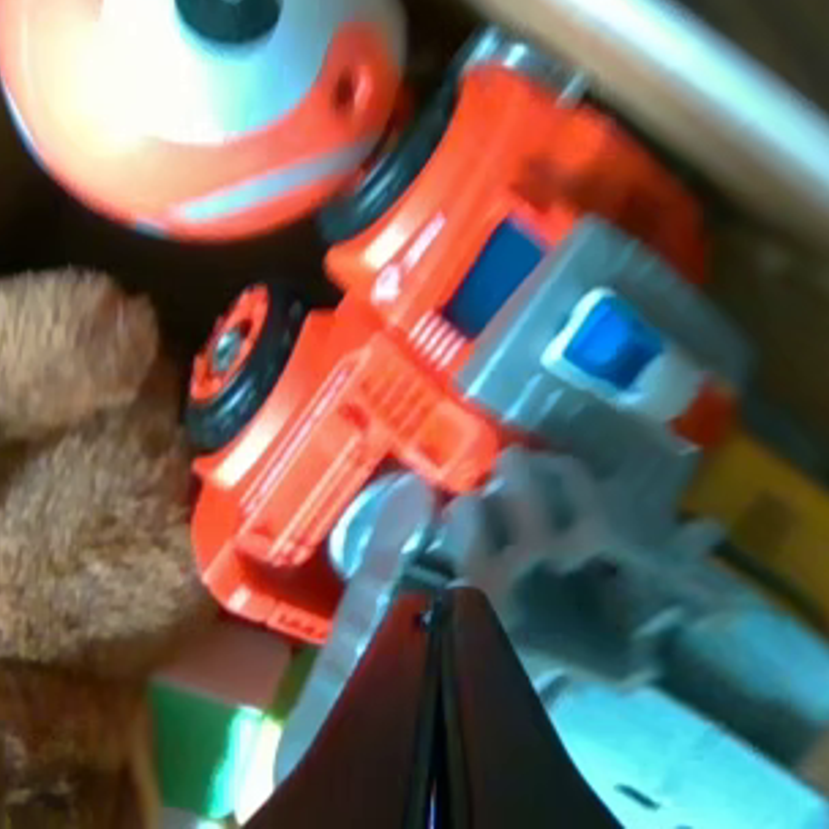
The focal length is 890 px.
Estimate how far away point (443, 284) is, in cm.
12.6
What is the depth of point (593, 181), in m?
0.13
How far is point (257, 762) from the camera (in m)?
0.16
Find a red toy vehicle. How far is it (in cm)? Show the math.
Location: (328, 404)
Opposite edges: (197, 553), (619, 131)
Span in pixels = √((619 − 197)² + (553 − 131)²) = 597 px
Physical span ≈ 9.2 cm
Depth = focal length × physical span ÷ span in pixels = 890 × 9.2 ÷ 597 = 13.7 cm
